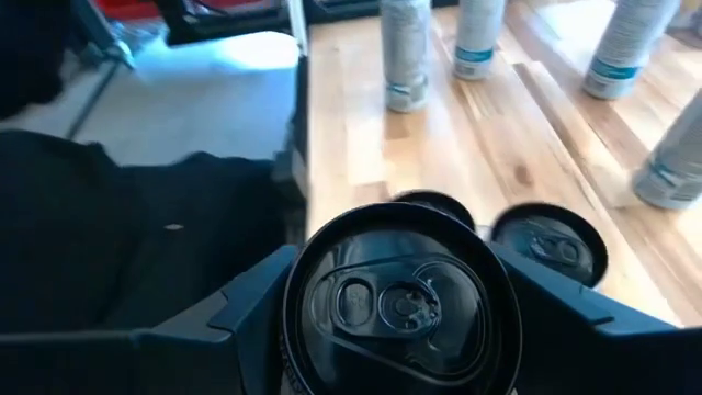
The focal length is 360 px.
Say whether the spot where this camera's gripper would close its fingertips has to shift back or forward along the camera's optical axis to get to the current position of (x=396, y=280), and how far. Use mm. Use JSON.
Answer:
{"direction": "back", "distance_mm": 22}

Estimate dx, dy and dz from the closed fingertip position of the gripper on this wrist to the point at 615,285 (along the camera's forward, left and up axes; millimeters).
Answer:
(209, -223, -61)

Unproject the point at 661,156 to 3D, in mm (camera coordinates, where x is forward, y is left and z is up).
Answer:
(338, -292, 39)

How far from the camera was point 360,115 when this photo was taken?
50.6 centimetres

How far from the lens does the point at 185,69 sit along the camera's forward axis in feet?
7.682

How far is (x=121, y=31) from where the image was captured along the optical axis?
2.480m

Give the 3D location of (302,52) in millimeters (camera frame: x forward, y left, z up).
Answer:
(626, 97, 256)

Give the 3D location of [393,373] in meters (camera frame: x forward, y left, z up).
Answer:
(0.077, -0.008, -0.038)

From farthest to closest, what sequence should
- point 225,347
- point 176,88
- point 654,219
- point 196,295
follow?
point 176,88 → point 196,295 → point 654,219 → point 225,347

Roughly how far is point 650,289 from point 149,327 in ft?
1.713

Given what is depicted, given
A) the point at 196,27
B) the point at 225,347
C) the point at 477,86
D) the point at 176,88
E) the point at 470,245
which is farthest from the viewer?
the point at 176,88

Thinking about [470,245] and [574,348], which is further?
[470,245]

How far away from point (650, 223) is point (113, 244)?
619 mm

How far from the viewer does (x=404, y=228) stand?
9.6 cm

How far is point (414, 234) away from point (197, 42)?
0.770 metres

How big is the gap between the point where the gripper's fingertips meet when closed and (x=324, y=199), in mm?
312

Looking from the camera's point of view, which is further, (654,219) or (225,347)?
(654,219)

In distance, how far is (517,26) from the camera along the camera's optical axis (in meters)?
0.613

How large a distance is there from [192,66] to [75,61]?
1001 mm

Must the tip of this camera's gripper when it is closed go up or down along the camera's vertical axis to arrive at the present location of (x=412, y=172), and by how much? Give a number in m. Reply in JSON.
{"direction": "up", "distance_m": 0.048}

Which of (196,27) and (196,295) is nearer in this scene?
(196,295)

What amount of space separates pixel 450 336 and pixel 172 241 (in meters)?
0.507

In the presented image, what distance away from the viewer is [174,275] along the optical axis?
18.37 inches

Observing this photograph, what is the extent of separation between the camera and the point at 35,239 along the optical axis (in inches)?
15.98

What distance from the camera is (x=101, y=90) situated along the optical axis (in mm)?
2296

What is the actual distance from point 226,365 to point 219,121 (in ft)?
6.758

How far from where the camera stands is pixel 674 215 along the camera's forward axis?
356 mm
